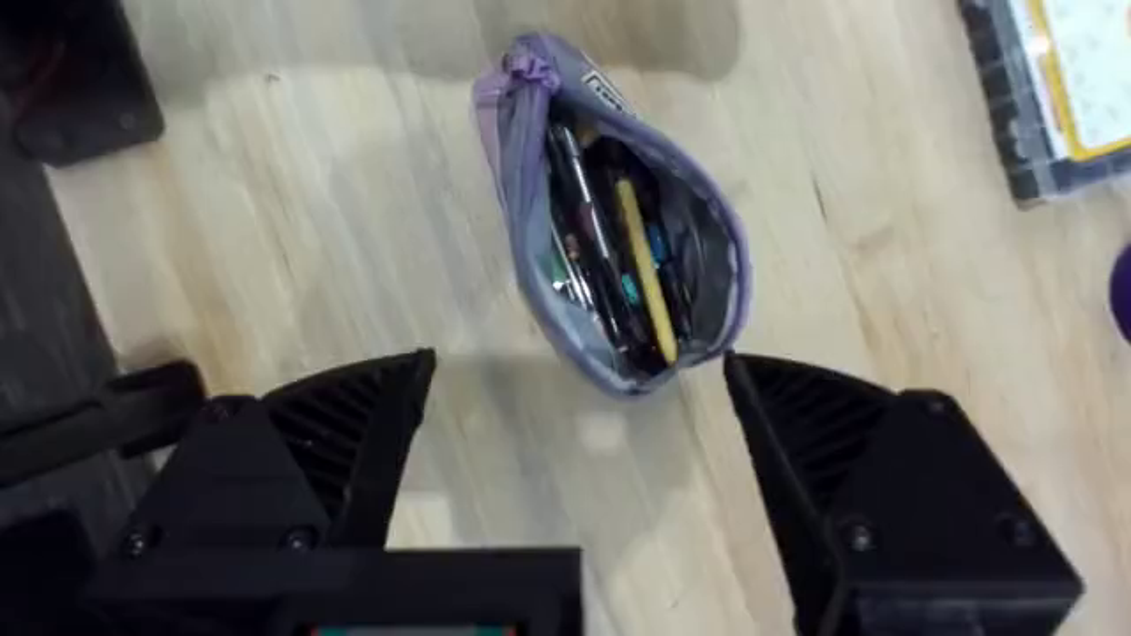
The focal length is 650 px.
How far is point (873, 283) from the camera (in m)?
0.441
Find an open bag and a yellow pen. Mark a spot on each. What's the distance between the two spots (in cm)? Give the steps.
Open bag: pixel (610, 223), depth ~ 38.4 cm
Yellow pen: pixel (645, 269), depth ~ 38.2 cm
Difference across the image ~ 3.4 cm
Depth difference = 38.4 - 38.2 = 0.2 cm
Straight-line distance = sqrt(difference across the image**2 + depth difference**2) = sqrt(3.4**2 + 0.2**2) = 3.4 cm
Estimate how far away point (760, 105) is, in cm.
42.9
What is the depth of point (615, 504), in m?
0.419
